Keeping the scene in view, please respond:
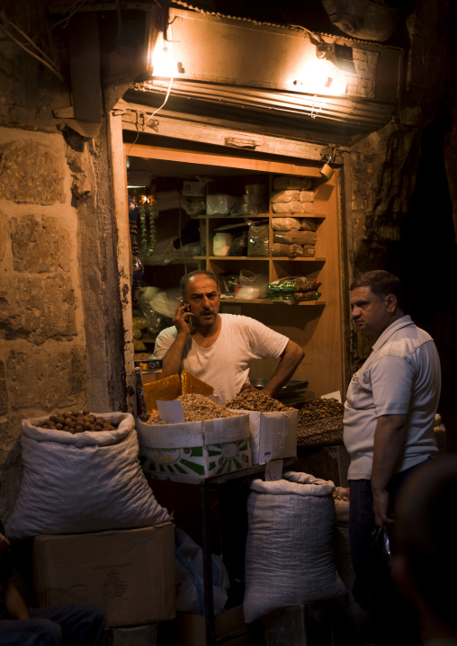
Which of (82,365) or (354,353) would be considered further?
(354,353)

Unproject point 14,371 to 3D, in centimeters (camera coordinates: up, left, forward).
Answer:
(-22, 97, 267)

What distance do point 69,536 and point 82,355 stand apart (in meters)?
0.90

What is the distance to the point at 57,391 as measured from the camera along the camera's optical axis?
283 centimetres

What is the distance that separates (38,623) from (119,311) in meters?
1.47

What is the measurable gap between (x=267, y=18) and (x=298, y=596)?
458cm

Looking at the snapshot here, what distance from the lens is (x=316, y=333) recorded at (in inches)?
180

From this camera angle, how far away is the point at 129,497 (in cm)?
245

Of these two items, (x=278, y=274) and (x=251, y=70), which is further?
(x=278, y=274)

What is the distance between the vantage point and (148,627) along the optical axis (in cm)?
254

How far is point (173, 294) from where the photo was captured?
194 inches

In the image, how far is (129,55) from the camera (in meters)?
2.76

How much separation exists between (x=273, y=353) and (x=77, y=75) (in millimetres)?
1977

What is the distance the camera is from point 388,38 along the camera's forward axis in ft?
13.2

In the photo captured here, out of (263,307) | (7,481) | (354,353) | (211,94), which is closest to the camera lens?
(7,481)

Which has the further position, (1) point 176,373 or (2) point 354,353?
(2) point 354,353

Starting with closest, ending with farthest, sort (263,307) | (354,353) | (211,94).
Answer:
1. (211,94)
2. (354,353)
3. (263,307)

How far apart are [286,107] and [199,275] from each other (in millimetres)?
1147

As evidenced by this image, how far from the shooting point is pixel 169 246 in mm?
5082

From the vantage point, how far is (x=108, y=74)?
9.36ft

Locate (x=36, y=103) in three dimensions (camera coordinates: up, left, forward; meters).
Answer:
(1.03, 0.90, 2.75)

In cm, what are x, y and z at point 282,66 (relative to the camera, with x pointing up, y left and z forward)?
(151, -32, 344)

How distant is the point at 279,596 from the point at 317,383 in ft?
6.70
